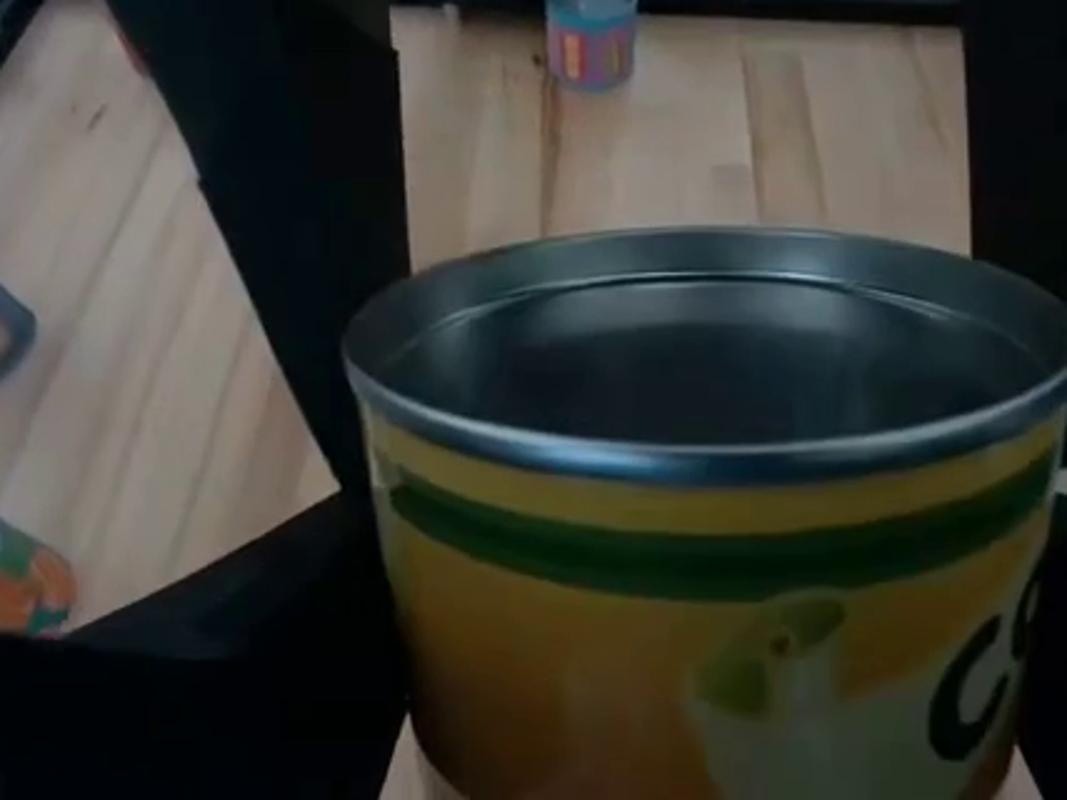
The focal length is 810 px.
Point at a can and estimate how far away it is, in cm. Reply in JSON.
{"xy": [615, 498], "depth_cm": 5.9}
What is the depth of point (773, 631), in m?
0.063
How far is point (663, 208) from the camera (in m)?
0.521
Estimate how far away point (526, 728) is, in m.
0.071
